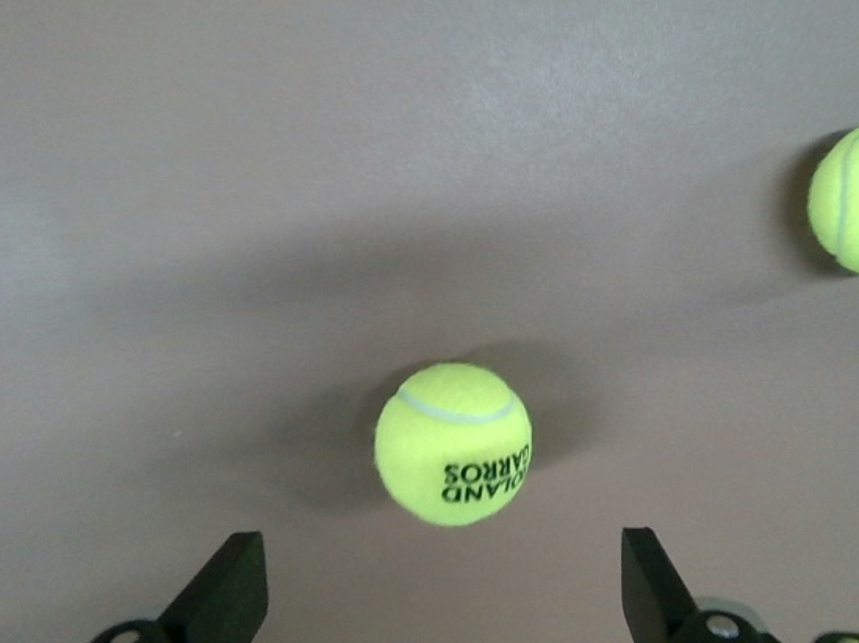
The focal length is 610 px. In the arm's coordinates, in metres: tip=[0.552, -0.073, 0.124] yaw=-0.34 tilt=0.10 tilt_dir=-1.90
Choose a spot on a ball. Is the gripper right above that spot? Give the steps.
Ball: at (452, 443)
Spot straight below the gripper: (454, 433)
Offset right in the picture ≈ -0.001 m
Offset up in the picture ≈ -0.004 m
Picture right, in the arm's axes = (cos(yaw), sin(yaw)) = (cos(-0.34), sin(-0.34)) = (0.943, -0.333)
Picture up, in the arm's axes = (-sin(yaw), cos(yaw)) = (0.333, 0.943)
Move = offset right * picture right + offset up * picture up = -0.001 * (0.943, -0.333) + (-0.004) * (0.333, 0.943) = (-0.002, -0.003) m
Target = tip + move = (0.552, -0.073) + (-0.002, -0.003) = (0.550, -0.076) m
Distance to move = sqrt((-0.002)^2 + (-0.003)^2) = 0.004 m
Lined up (within 0.02 m)? 0.004 < 0.02, so yes
